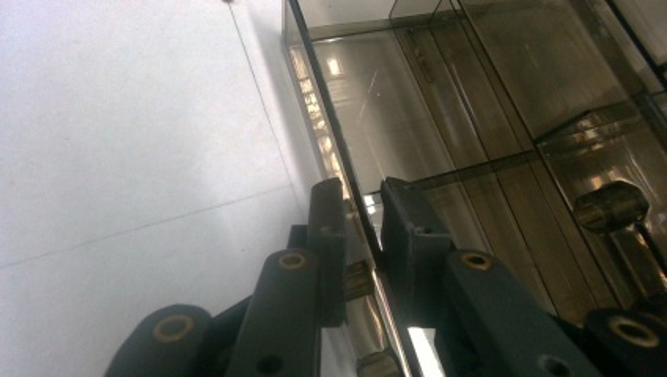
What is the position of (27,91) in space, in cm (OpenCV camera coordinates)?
(-10.4, -3.3, 11.6)

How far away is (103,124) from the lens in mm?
117

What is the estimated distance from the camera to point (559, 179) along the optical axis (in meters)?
0.094

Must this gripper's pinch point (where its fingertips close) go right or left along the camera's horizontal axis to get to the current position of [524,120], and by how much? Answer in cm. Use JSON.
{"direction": "right", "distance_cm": 4.8}

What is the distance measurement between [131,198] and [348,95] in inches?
3.20

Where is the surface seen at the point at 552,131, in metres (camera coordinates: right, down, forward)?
(0.060, -0.016, 0.093)

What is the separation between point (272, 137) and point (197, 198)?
0.112 ft

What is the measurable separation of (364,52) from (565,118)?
7.4 centimetres

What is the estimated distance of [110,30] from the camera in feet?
0.420

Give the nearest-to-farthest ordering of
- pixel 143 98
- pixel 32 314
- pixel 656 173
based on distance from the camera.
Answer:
pixel 656 173
pixel 32 314
pixel 143 98

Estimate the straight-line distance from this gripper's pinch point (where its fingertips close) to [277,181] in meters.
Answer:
0.031

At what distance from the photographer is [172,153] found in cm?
11.8

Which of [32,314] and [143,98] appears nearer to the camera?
[32,314]

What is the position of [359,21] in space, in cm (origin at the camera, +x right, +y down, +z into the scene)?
(1.1, -7.0, 14.3)

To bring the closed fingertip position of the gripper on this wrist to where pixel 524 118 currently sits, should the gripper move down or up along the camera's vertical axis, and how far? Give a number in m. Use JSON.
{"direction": "up", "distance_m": 0.027}

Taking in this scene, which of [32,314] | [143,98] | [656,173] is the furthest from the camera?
[143,98]

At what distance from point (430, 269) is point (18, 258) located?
11.7 centimetres

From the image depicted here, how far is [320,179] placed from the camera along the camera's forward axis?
0.115 meters

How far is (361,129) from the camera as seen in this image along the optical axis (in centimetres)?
11.8

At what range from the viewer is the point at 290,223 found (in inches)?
4.63

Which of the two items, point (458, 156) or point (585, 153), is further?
point (458, 156)

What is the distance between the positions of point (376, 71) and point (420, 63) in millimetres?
19

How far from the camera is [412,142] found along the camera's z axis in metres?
0.118

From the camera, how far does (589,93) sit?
82 millimetres

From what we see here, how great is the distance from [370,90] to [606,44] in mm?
68

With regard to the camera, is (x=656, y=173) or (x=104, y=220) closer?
(x=656, y=173)

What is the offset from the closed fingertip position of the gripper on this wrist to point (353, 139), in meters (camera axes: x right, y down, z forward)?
(-0.002, -0.023, 0.003)
